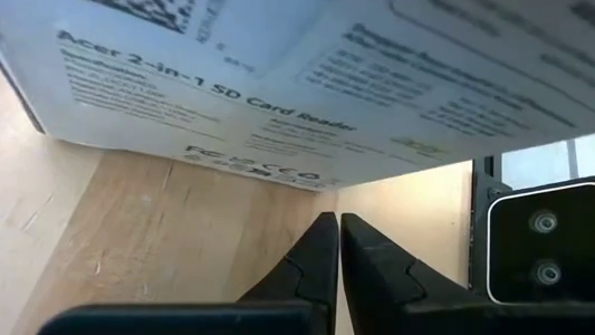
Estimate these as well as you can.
range to pixel (186, 218) ... 0.106 m
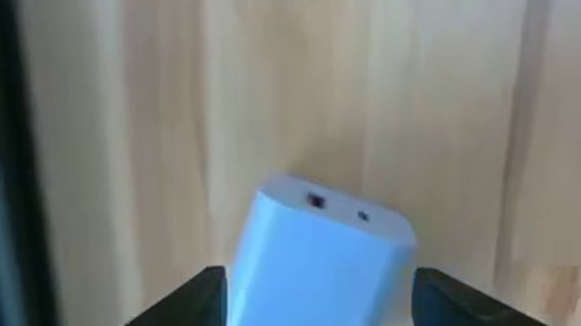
range to pixel (84, 123) ... 0.150 m
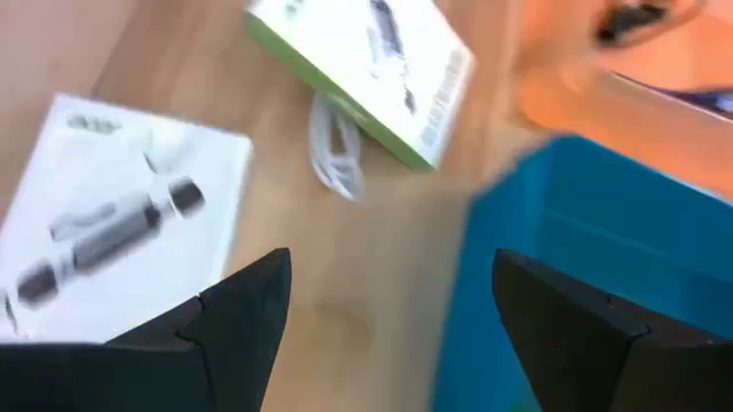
range to pixel (506, 151) ... 0.233 m
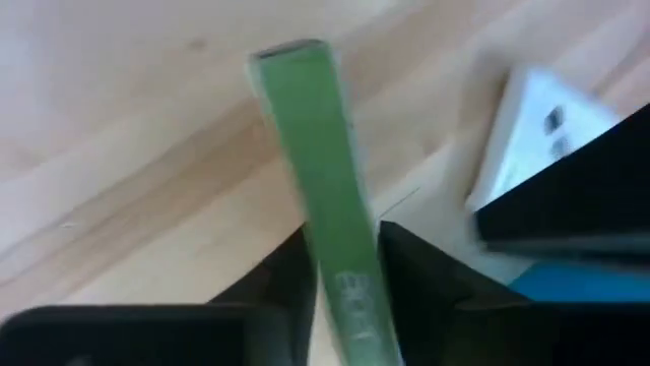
range to pixel (542, 121) ... 0.197 m
